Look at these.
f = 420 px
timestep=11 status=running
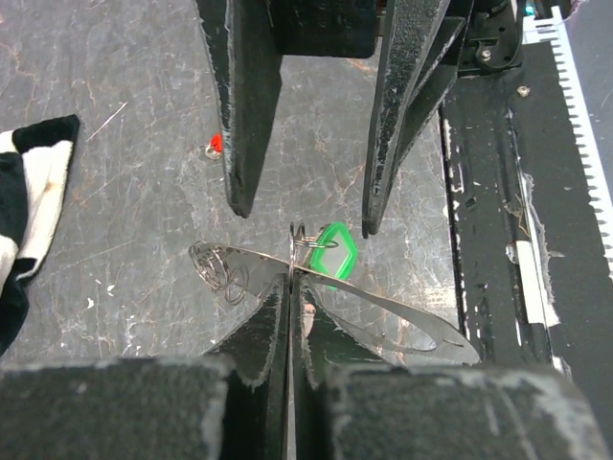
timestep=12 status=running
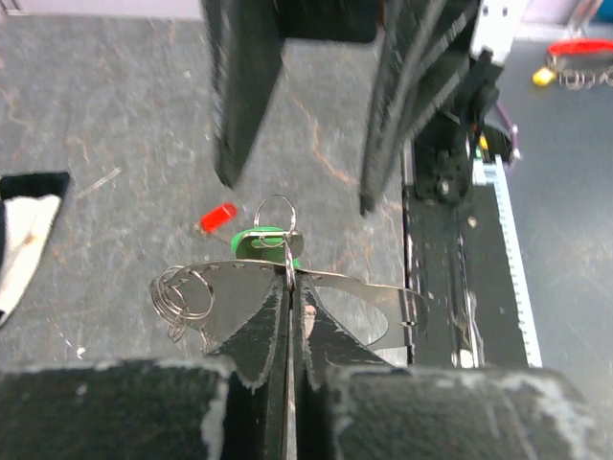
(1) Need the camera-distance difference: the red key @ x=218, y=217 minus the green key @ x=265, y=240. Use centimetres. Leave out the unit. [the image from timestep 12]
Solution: 35.3
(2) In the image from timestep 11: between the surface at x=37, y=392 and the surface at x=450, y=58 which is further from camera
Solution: surface at x=450, y=58
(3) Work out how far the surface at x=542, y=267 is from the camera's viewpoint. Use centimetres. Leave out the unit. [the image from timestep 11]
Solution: 34.2
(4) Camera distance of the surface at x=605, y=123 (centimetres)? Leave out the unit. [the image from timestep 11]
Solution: 38.1
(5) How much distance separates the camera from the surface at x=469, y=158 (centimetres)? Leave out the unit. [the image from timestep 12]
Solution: 53.5
